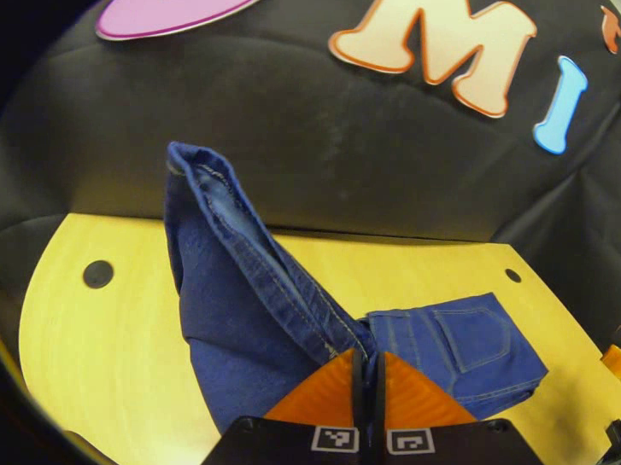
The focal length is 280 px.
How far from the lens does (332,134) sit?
0.349 m

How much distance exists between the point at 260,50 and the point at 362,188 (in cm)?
28.6

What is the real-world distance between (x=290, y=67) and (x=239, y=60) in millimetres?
63

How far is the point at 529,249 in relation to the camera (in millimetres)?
711

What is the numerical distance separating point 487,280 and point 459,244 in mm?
133

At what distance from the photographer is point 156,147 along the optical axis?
307mm

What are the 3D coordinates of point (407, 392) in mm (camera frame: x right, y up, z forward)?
(35, -73, 87)

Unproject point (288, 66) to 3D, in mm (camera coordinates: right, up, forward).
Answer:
(-39, 218, 265)

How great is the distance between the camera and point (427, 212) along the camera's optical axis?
1.682 feet

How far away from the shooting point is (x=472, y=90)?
1.052 feet

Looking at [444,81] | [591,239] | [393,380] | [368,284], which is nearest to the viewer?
[393,380]

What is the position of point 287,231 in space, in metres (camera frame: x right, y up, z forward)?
(-0.042, 0.002, 0.486)

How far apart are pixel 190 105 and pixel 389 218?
1.323ft

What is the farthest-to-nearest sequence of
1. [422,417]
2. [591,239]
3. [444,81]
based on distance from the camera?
1. [591,239]
2. [444,81]
3. [422,417]

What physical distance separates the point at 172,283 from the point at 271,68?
0.330m

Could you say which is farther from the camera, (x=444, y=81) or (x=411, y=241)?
(x=411, y=241)

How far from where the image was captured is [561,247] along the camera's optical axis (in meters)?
0.621

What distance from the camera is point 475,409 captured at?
0.746ft

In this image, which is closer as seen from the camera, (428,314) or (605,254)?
(428,314)

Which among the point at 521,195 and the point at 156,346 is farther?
the point at 521,195

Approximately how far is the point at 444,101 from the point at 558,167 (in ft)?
1.628

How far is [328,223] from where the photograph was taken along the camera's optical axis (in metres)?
0.478

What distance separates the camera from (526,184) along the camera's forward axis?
51.9 cm
